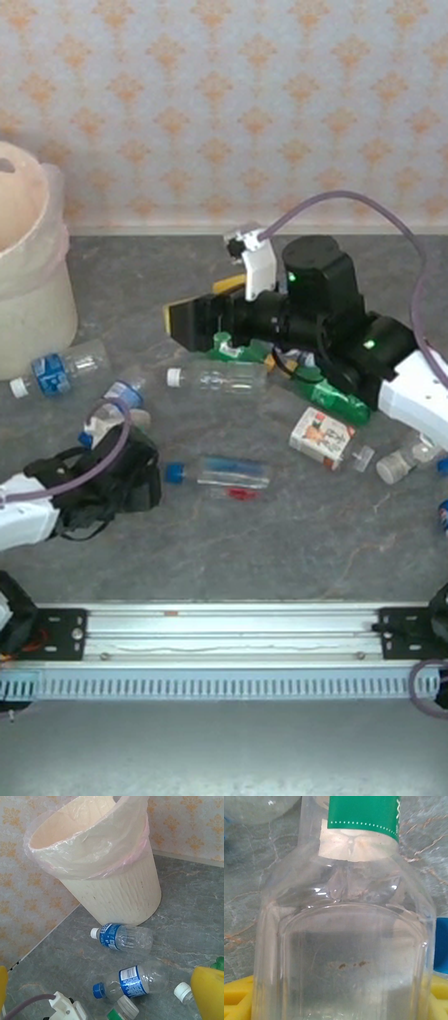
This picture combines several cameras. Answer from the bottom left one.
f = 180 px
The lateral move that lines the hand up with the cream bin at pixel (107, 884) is 0.015 m right.
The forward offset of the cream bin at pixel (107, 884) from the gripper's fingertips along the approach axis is 0.290 m.
